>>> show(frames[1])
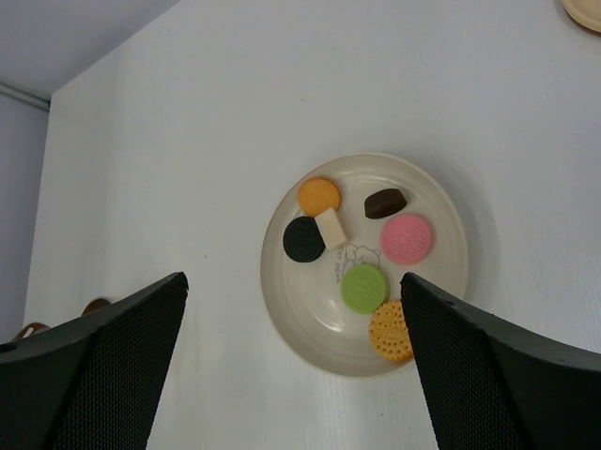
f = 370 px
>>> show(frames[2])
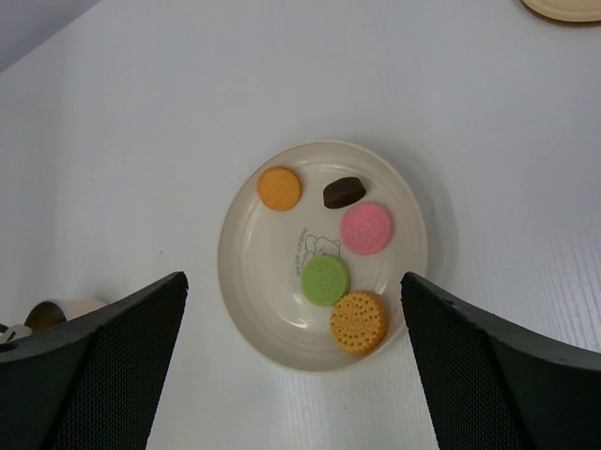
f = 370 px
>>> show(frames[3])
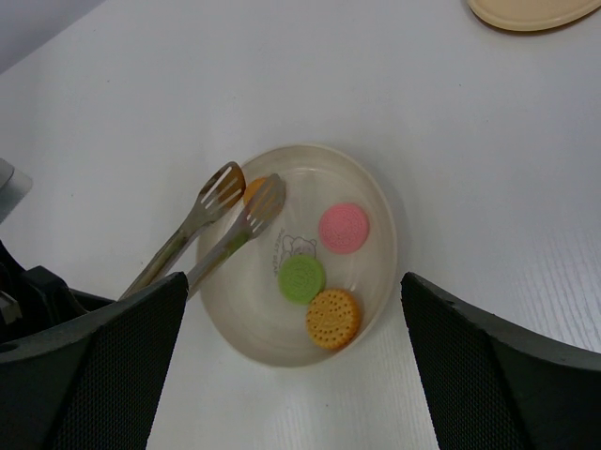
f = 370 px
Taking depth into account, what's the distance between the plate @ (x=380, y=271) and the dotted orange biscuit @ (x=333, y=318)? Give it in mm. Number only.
53
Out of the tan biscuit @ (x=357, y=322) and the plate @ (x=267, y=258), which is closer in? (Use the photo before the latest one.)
tan biscuit
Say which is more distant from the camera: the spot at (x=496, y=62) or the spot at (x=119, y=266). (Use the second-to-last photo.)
spot at (x=119, y=266)
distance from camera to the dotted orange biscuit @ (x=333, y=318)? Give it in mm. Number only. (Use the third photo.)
293
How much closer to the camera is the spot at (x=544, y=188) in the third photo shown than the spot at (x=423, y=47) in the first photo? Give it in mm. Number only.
87
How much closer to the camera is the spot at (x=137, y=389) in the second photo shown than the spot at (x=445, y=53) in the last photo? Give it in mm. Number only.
207
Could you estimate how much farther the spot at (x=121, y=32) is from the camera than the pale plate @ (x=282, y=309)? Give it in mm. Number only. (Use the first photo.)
312
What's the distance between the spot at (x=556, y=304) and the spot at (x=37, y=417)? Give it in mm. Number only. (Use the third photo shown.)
286
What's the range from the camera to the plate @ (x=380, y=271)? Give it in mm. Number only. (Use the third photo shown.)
295
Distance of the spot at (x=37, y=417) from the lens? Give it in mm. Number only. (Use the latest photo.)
65
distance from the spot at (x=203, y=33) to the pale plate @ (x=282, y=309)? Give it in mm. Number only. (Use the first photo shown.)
434
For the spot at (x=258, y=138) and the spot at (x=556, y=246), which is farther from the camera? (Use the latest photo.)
spot at (x=258, y=138)
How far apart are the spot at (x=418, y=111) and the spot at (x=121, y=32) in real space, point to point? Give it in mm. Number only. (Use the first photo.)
615
